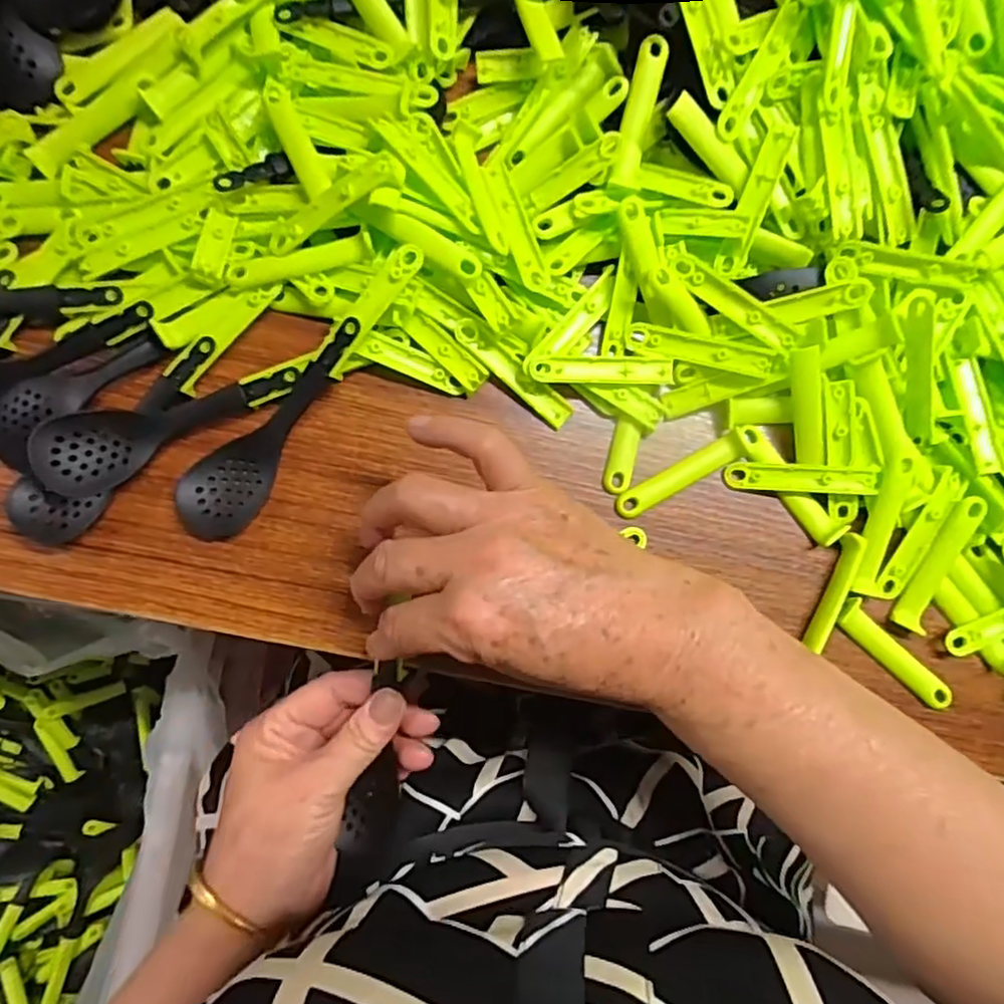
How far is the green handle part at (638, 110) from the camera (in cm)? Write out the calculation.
Opposite edges: (657, 34), (619, 184)
Actual span across the view ≈ 8.0 cm
Span in pixels = √((657 - 619)² + (184 - 34)²) = 155 px
Focal length ≈ 660 px
Distance from the camera = focal length · actual span / span in pixels = 660 · 8.0 / 155 = 34.1 cm
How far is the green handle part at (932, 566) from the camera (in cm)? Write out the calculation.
Opposite edges: (972, 496), (902, 630)
Actual span across the view ≈ 7.9 cm
Span in pixels = √((972 - 902)² + (630 - 496)²) = 151 px
Distance from the camera = focal length · actual span / span in pixels = 660 · 7.9 / 151 = 34.5 cm
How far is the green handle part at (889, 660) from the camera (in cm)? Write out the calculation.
Opposite edges: (844, 606), (946, 709)
Actual span across the view ≈ 7.7 cm
Span in pixels = √((946 - 844)² + (709 - 606)²) = 145 px
Distance from the camera = focal length · actual span / span in pixels = 660 · 7.7 / 145 = 35.0 cm
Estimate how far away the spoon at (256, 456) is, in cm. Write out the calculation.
Opposite edges: (359, 331), (178, 514)
Actual span across the view ≈ 13.1 cm
Span in pixels = √((359 - 178)² + (514 - 331)²) = 257 px
Distance from the camera = focal length · actual span / span in pixels = 660 · 13.1 / 257 = 33.6 cm
